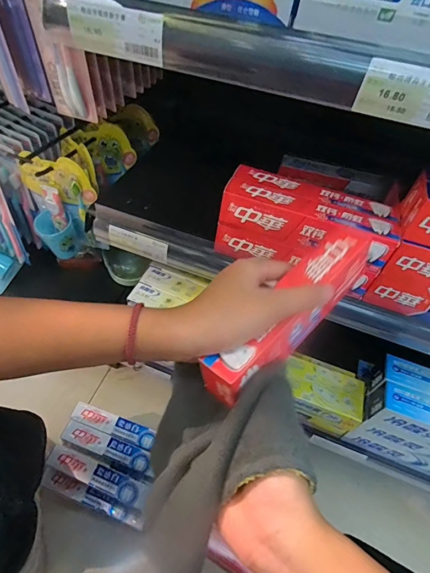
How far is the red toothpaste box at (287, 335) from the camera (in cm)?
29.4
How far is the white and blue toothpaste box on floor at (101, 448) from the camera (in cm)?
59.9
